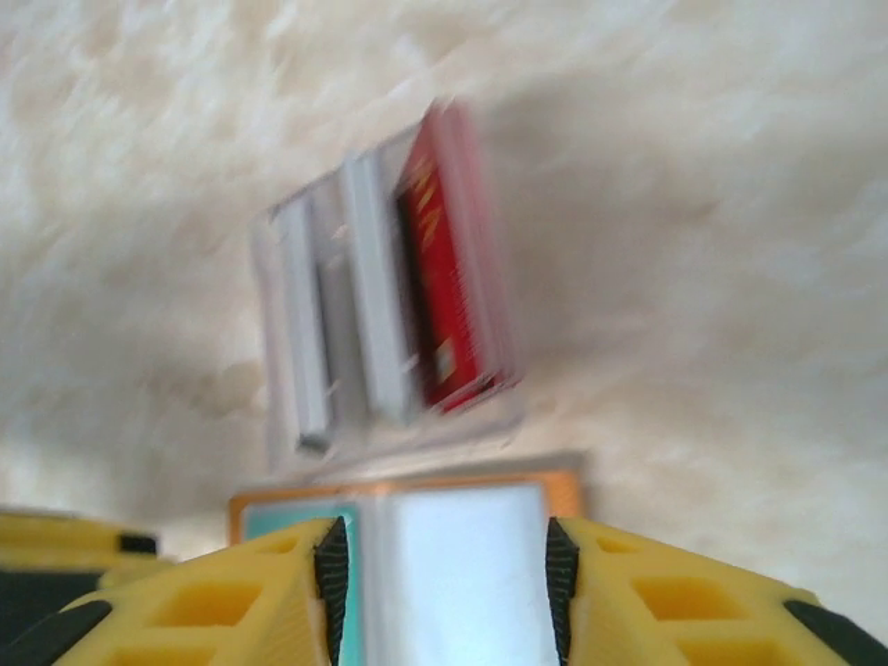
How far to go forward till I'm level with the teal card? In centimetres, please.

11.5cm

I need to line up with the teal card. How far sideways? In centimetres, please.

8.0cm left

